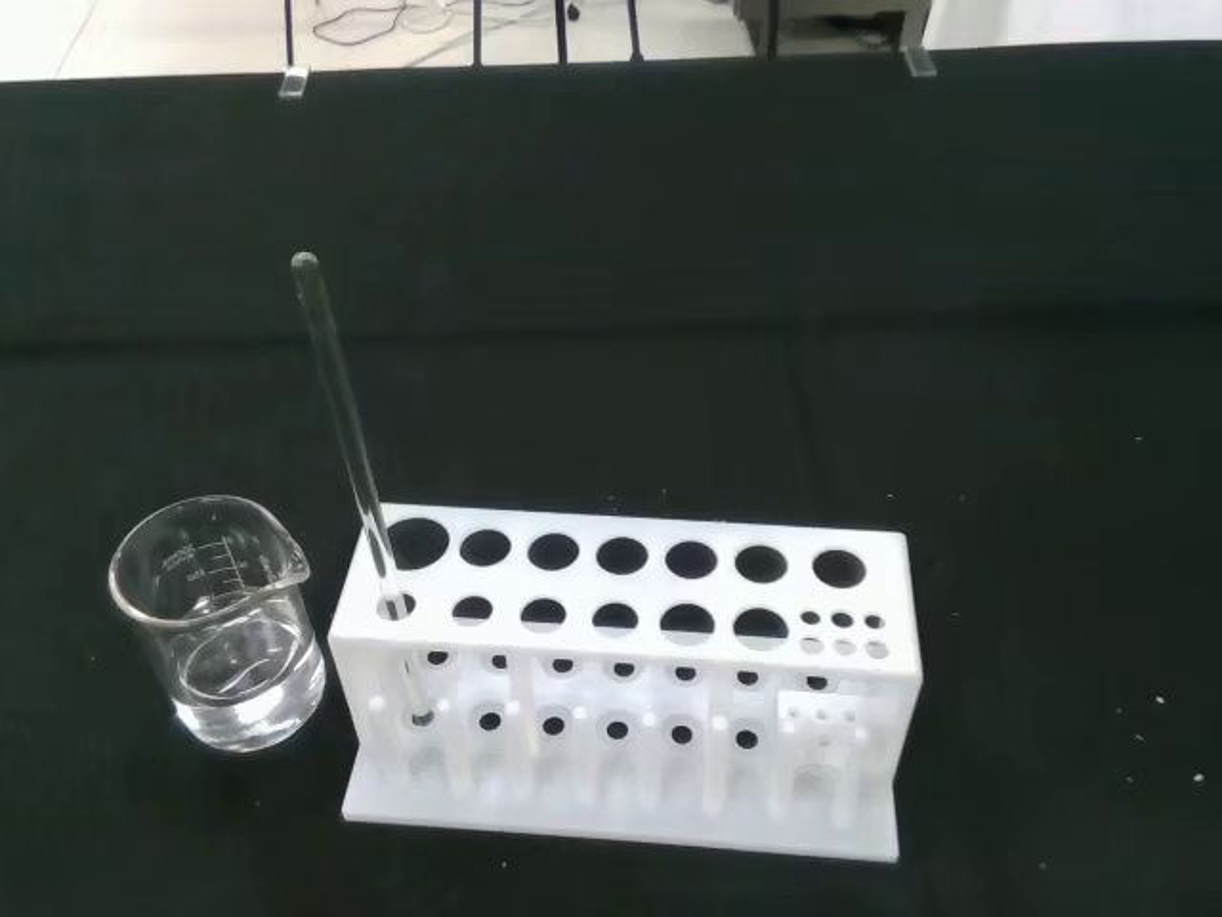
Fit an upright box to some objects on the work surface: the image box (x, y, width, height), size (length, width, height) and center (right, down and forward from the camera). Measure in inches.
1. white test tube rack: [328, 504, 594, 358], [8.8, 3.9, 3.6], [0.2, 3.6, 19.2] in
2. clear glass beaker: [109, 497, 216, 254], [2.7, 2.6, 3.9], [-6.4, 2.9, 19.8] in

